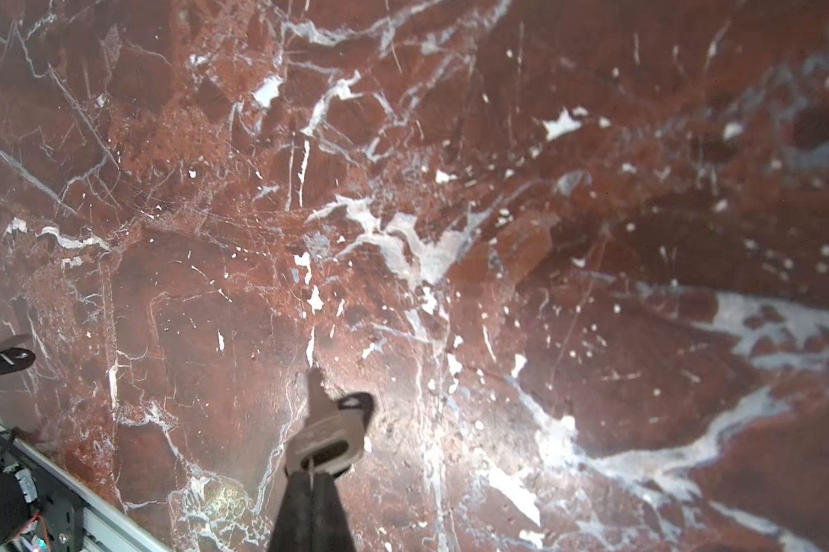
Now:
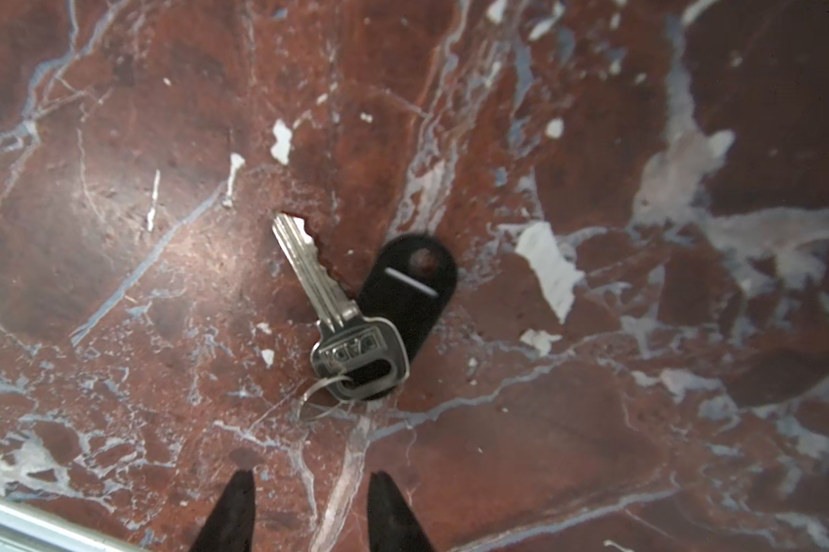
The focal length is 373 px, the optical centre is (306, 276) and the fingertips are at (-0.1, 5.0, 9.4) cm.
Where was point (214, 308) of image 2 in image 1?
[358, 518]
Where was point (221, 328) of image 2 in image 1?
[363, 530]
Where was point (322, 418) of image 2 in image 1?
out of view
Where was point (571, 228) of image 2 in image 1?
[514, 471]
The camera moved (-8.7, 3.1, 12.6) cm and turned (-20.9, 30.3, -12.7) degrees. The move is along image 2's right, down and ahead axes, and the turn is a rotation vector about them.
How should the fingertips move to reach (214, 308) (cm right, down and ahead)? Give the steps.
Match in image 1: (358, 518)
Lens distortion: small
Corrected for the turn = (358, 518) rotated by (20.9, -30.3, 12.7) degrees = (120, 351)
Disparity in x = 120 - 214 = -94 px
Pixels from centre = 120 - 306 = -186 px
Depth = (focal length * move right - pixels from centre * move ahead) / disparity = (373 * (-8.7) - (-186) * 12.6) / (-94) = (-3245.1 - (-2343.6)) / (-94) = -901.5 / (-94) = 9.6 cm
Right of the camera = (x - centre x) * depth / focal length = (214 - 306) * 9.6 / 373 = -2.4 cm
Down from the camera = (y - centre y) * depth / focal length = (308 - 276) * 9.6 / 373 = 0.8 cm
Offset = (right, down, depth) - fingertips = (-2.4, 0.8, 9.6) - (-0.1, 5.0, 9.4) = (-2.3, -4.2, 0.2) cm
Between the fingers? no
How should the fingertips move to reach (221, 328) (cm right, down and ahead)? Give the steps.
Match in image 1: (363, 530)
Lens distortion: small
Corrected for the turn = (363, 530) rotated by (20.9, -30.3, 12.7) degrees = (124, 361)
Disparity in x = 124 - 221 = -97 px
Pixels from centre = 124 - 306 = -182 px
Depth = (focal length * move right - pixels from centre * move ahead) / disparity = (373 * (-8.7) - (-182) * 12.6) / (-97) = (-3245.1 - (-2293.2)) / (-97) = -951.9 / (-97) = 9.8 cm
Right of the camera = (x - centre x) * depth / focal length = (221 - 306) * 9.8 / 373 = -2.2 cm
Down from the camera = (y - centre y) * depth / focal length = (328 - 276) * 9.8 / 373 = 1.4 cm
Offset = (right, down, depth) - fingertips = (-2.2, 1.4, 9.8) - (-0.1, 5.0, 9.4) = (-2.1, -3.6, 0.4) cm
Between the fingers? no
